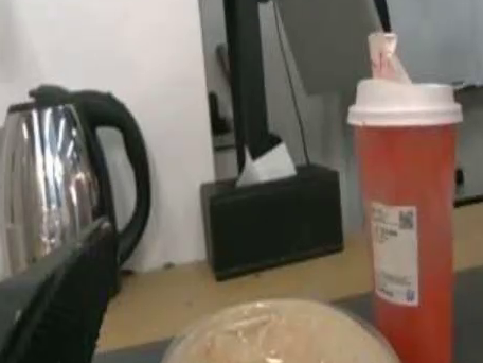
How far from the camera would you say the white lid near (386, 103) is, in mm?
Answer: 368 millimetres
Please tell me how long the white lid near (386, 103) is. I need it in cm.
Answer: 7.3 centimetres
